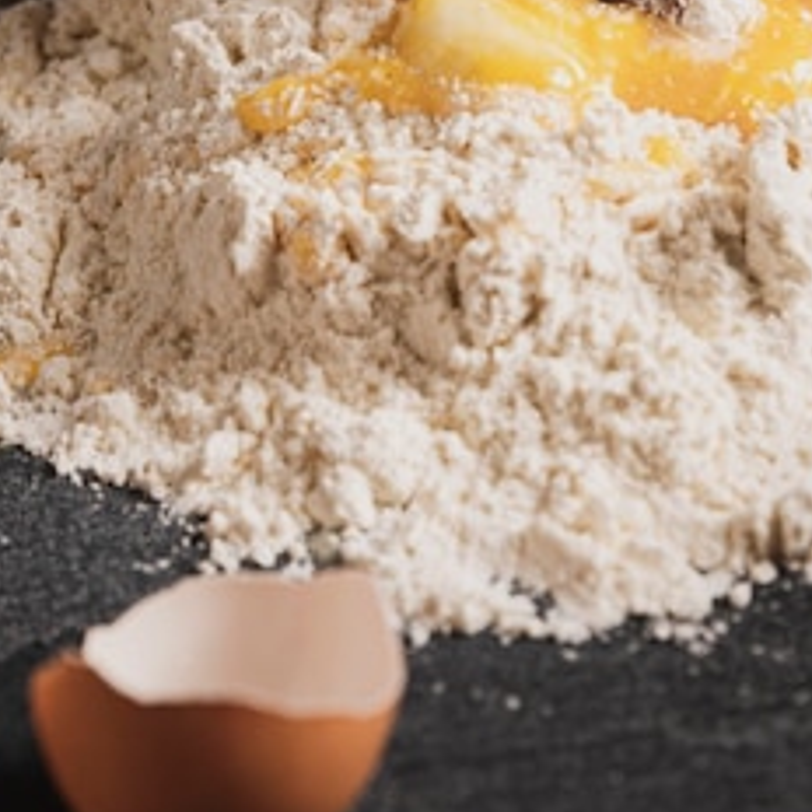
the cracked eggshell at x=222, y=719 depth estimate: 18.5 inches
